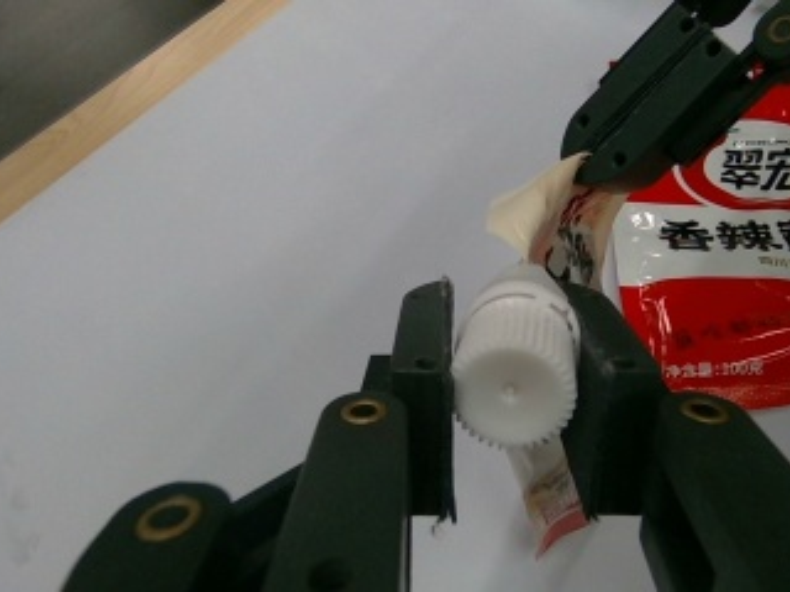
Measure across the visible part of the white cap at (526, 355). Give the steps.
Actual span ≈ 1.9 cm
Opposite edges: (458, 352), (576, 358)
Span in the image = sqrt((576 - 458)^2 + (358 - 352)^2) = 118 px
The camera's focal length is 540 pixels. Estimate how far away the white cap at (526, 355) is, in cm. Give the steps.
Depth = focal length * actual span / span in the image = 540 * 1.9 / 118 = 8.7 cm
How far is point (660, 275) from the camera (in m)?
0.25
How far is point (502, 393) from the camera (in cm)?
8.6
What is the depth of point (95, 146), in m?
0.38
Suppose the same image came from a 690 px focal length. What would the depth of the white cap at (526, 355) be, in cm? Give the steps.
Depth = focal length * actual span / span in the image = 690 * 1.9 / 118 = 11.1 cm
